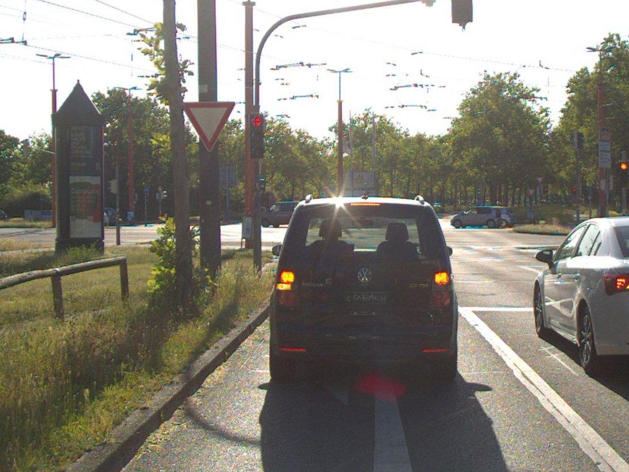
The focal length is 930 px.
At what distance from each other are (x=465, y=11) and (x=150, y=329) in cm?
949

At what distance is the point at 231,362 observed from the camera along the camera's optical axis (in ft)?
31.0

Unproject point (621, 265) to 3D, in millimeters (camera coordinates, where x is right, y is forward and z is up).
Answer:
(2753, 8215, -255)

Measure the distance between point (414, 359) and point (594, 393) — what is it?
5.18ft

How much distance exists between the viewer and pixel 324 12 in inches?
695

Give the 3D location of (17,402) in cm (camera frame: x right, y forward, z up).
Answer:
(-195, 630, -104)

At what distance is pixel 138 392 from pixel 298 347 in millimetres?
1480

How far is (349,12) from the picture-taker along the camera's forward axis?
17490mm

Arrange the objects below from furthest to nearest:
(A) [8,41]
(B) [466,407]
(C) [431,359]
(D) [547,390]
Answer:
(A) [8,41] > (C) [431,359] > (D) [547,390] > (B) [466,407]

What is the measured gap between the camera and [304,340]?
7.97m

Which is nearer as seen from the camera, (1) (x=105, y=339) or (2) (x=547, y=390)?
(2) (x=547, y=390)

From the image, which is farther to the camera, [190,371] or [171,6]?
[171,6]

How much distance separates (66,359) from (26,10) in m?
16.3

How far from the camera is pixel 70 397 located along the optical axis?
6.70 m

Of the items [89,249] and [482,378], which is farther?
[89,249]

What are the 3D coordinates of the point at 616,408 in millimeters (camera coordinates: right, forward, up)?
(2399, 7322, -1304)

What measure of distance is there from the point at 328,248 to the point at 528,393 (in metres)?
2.75

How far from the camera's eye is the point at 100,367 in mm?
8110

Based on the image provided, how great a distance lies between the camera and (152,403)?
22.1 feet

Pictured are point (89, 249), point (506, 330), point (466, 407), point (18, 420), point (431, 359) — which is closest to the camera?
point (18, 420)

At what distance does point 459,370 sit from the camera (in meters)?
8.39

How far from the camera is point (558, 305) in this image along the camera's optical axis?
10.6 metres

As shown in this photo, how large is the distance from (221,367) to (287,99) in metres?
25.0
